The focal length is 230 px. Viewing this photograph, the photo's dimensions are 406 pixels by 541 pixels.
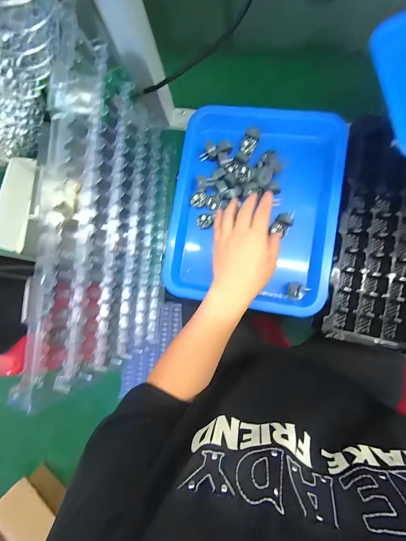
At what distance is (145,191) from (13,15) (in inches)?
8.04

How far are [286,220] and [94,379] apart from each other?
176.4cm

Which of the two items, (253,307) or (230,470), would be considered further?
(253,307)

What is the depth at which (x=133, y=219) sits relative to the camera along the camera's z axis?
0.321 meters

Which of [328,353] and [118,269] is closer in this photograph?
[118,269]

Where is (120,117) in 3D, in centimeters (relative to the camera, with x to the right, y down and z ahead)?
(-10.4, -19.4, 28.7)

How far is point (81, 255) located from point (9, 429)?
169.3cm

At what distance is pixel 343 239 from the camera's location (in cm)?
35.9

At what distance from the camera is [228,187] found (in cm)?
39.5

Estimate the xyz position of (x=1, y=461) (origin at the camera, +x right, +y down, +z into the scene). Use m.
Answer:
(-1.103, 1.043, 1.264)

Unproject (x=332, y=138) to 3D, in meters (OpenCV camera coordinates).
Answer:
(0.210, -0.214, 0.370)

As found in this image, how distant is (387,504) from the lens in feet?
0.618

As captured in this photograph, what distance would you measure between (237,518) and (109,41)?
512 millimetres

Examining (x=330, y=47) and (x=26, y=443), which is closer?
(x=330, y=47)

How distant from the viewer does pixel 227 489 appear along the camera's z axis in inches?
7.71

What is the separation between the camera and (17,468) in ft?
4.307

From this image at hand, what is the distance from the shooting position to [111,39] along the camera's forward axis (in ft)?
0.935

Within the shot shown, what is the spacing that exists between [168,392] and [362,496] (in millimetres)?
219

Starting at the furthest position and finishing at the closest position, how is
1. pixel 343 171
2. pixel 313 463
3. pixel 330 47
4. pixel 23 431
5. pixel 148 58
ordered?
pixel 23 431 > pixel 330 47 > pixel 343 171 > pixel 148 58 > pixel 313 463

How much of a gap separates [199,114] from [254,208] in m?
0.211

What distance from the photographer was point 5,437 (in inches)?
50.58

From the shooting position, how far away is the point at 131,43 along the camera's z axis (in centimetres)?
29.5

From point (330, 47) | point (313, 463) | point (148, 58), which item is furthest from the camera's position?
point (330, 47)
